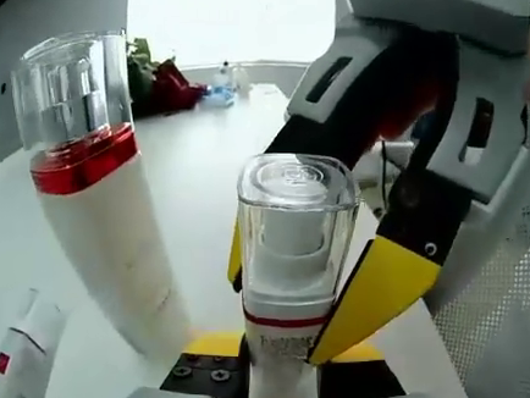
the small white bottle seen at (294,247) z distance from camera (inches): 2.5
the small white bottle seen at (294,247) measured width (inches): 1.2
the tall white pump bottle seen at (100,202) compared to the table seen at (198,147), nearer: tall white pump bottle
